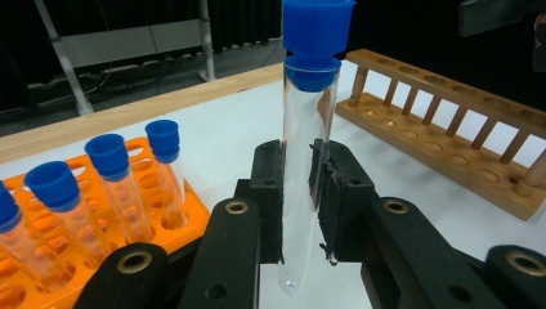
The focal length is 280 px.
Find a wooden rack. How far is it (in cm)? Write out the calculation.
Location: (509, 183)
Edges: (425, 163), (468, 87)
Apparent size = sqrt((468 - 425)**2 + (163 - 87)**2) = 87 px
Actual size ~ 8.8 cm
Depth = focal length * actual size / apparent size = 280 * 8.8 / 87 = 28.3 cm
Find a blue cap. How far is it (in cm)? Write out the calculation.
Location: (50, 180)
Edges: (41, 164), (65, 212)
Apparent size = sqrt((65 - 41)**2 + (212 - 164)**2) = 54 px
Actual size ~ 2.3 cm
Depth = focal length * actual size / apparent size = 280 * 2.3 / 54 = 11.9 cm
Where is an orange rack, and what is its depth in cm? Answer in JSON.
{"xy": [21, 295], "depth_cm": 14.5}
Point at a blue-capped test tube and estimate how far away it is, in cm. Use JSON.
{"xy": [104, 147], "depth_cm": 12.5}
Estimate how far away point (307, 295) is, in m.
0.196
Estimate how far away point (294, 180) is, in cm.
7.8
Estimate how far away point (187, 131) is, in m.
0.343
